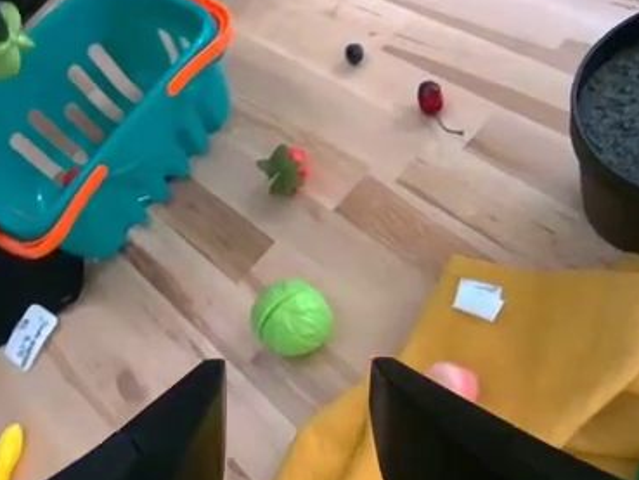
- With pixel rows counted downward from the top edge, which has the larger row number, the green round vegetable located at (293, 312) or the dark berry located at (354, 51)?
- The green round vegetable.
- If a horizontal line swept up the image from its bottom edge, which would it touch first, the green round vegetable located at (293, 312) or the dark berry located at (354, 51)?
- The green round vegetable.
